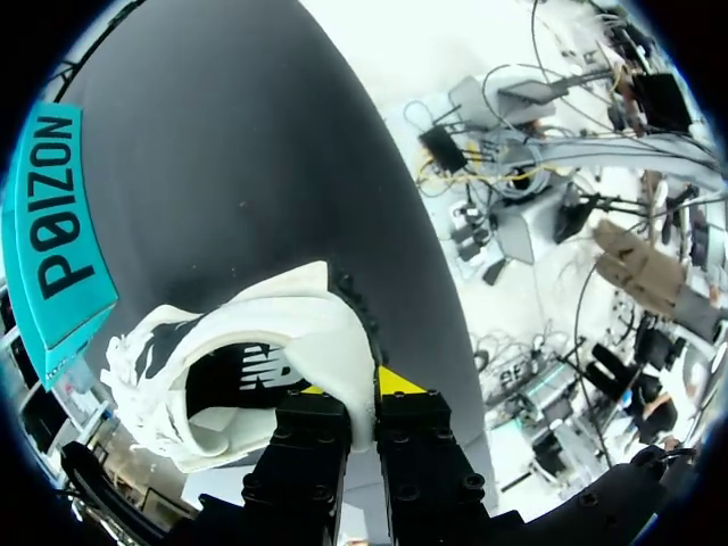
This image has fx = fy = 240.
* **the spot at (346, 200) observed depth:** 8.6 inches.
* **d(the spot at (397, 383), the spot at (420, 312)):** 6.8 inches.
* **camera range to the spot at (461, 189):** 33.8 inches.
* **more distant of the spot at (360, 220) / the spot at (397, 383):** The spot at (360, 220).
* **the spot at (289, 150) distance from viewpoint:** 7.7 inches.
